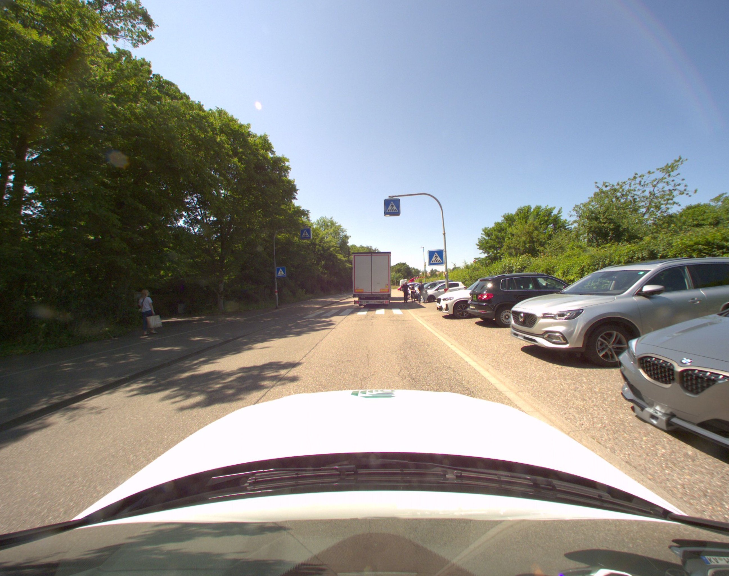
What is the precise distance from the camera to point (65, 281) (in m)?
9.28

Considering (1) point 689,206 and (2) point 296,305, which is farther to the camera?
(1) point 689,206

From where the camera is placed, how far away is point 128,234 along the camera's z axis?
11.5 m

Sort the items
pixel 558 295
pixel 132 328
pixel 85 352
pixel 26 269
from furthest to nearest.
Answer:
pixel 132 328, pixel 26 269, pixel 85 352, pixel 558 295

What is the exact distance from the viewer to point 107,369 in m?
5.88

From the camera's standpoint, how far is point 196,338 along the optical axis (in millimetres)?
9272

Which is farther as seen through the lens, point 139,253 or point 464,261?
point 464,261

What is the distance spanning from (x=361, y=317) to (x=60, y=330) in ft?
32.6

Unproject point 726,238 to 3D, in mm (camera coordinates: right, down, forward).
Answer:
(9021, -1190, 6903)

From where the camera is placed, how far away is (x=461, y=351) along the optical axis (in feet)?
20.1

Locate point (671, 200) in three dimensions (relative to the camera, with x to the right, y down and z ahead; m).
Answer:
(19.19, -5.40, 17.34)

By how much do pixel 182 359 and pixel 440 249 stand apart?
11679 millimetres

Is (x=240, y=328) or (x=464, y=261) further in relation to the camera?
(x=464, y=261)

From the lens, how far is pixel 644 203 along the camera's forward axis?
64.0 feet

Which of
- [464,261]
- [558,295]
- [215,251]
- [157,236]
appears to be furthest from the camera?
[464,261]

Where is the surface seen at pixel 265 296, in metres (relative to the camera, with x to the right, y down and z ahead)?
(-9.13, 0.84, 23.99)

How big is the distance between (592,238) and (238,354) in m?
21.3

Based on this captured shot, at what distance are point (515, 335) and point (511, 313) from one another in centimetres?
47

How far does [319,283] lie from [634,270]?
42527 millimetres

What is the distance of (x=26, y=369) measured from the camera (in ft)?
19.5

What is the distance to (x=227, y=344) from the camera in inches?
334

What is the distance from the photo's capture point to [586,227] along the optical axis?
17463 mm

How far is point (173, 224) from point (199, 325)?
451 cm
